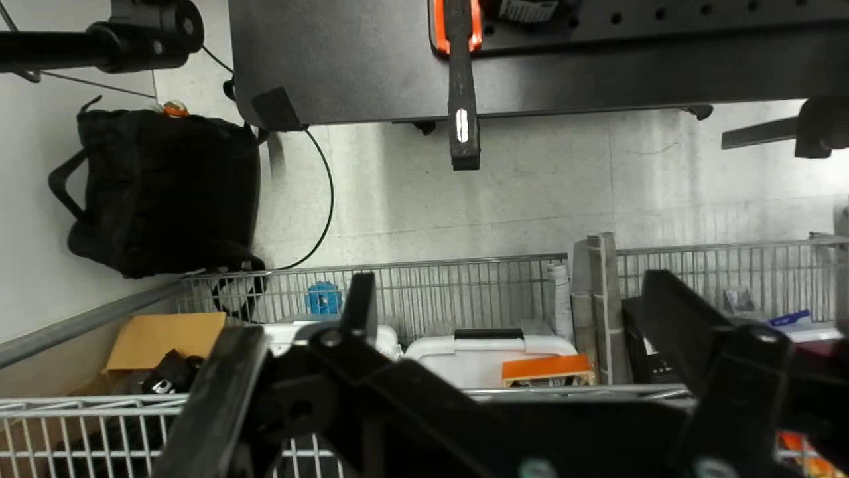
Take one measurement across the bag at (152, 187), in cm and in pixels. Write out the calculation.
True span: about 41.2 cm
Opposite edges: (49, 185), (258, 191)
Span in the image = sqrt((258 - 49)^2 + (191 - 185)^2) = 209 px
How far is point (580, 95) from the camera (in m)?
0.309
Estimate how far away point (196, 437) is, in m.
0.083
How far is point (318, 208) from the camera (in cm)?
115.5
